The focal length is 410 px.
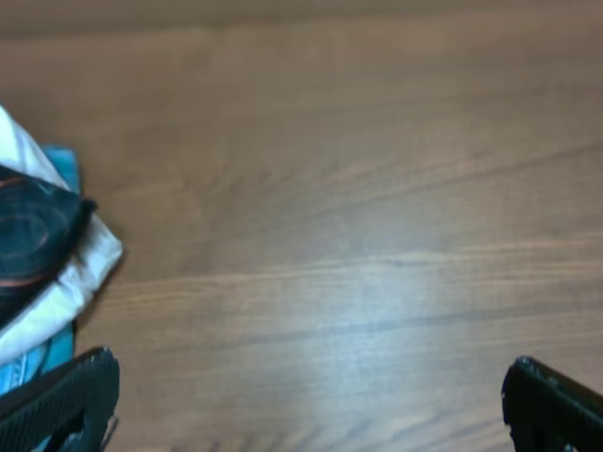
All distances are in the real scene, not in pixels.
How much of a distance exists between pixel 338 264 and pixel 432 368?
142mm

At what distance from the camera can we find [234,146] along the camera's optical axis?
0.506 meters

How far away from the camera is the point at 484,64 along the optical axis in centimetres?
55.6

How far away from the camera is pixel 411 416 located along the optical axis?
0.384m

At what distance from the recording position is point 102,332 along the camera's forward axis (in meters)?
0.419

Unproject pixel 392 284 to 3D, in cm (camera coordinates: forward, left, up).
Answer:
(43.5, -9.8, -6.3)

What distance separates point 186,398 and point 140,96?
37.9cm

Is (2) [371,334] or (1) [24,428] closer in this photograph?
(1) [24,428]

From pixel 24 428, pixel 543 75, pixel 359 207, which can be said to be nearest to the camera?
pixel 24 428

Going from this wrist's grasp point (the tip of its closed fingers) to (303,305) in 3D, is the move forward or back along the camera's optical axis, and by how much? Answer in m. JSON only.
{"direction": "forward", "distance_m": 0.332}

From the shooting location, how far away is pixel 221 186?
484mm

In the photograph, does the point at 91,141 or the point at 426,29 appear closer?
the point at 91,141

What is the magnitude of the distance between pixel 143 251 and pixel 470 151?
405 millimetres

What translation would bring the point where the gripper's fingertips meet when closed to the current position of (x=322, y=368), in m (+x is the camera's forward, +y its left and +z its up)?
(0.307, -0.019, -0.107)

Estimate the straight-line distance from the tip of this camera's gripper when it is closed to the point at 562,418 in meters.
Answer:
0.051

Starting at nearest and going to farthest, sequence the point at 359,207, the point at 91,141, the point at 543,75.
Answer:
1. the point at 359,207
2. the point at 91,141
3. the point at 543,75

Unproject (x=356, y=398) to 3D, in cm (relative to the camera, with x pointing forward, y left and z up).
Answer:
(39.1, -5.3, -16.7)

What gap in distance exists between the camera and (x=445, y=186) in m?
0.481

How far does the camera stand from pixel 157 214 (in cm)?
47.0

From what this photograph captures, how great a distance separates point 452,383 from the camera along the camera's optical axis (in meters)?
0.395

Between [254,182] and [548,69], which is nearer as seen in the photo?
[254,182]

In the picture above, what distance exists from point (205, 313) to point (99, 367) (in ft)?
1.133

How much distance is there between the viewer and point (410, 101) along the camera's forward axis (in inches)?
20.93

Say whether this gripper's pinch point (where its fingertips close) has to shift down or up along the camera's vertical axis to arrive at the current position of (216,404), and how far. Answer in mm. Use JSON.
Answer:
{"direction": "down", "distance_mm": 137}

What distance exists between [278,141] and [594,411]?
0.470 metres

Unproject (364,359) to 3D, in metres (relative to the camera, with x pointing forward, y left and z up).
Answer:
(0.405, -0.064, -0.134)

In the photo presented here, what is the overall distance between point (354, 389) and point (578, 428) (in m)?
0.349
